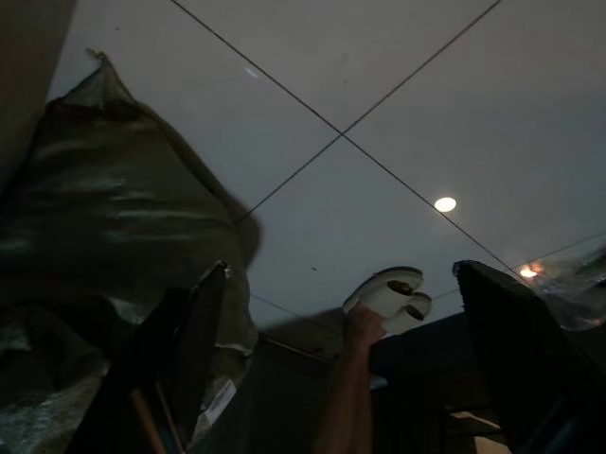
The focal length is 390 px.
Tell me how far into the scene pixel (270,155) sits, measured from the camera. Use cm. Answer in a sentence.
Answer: The z-distance from the camera to pixel (270,155) is 69.6 cm.
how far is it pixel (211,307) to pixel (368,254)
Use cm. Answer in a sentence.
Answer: Taking depth into account, pixel (211,307) and pixel (368,254) are 83.6 cm apart.
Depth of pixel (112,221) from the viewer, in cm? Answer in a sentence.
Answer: From the lens, pixel (112,221) is about 56.5 cm away.
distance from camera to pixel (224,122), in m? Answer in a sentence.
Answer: Seen from the camera, pixel (224,122) lies at a depth of 0.641 m.
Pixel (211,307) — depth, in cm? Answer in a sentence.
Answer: Pixel (211,307) lies at roughly 10.4 cm from the camera.
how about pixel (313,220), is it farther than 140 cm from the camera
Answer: no
